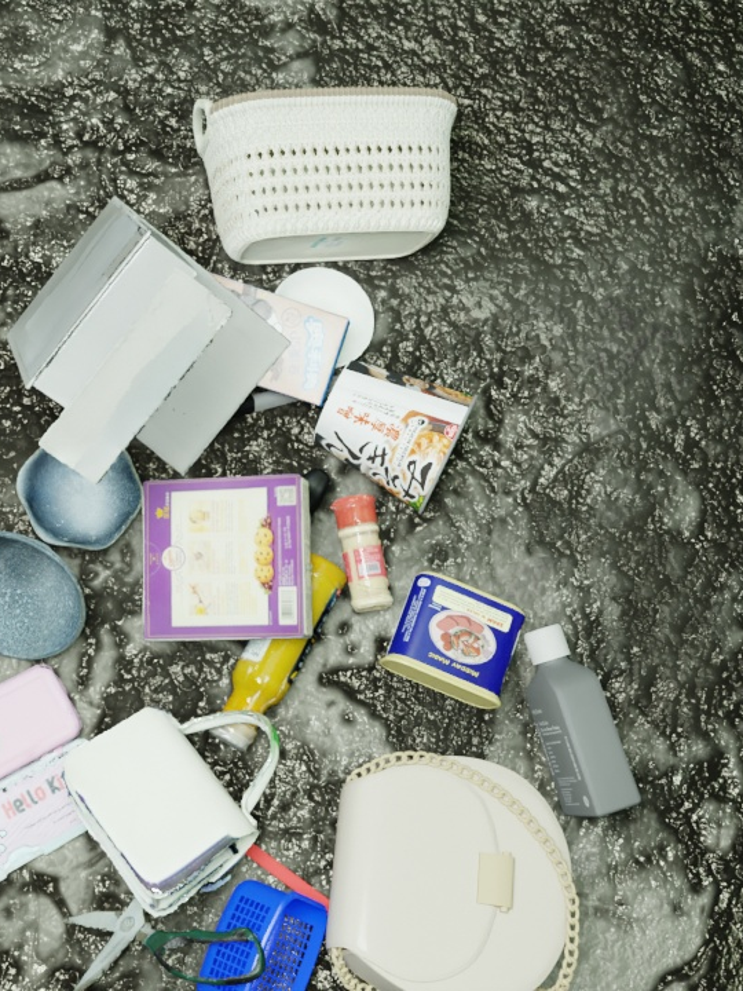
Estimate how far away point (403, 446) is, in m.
1.127
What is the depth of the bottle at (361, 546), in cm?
118.9
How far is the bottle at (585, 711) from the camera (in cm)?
117.0
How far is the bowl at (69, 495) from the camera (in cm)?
114.7
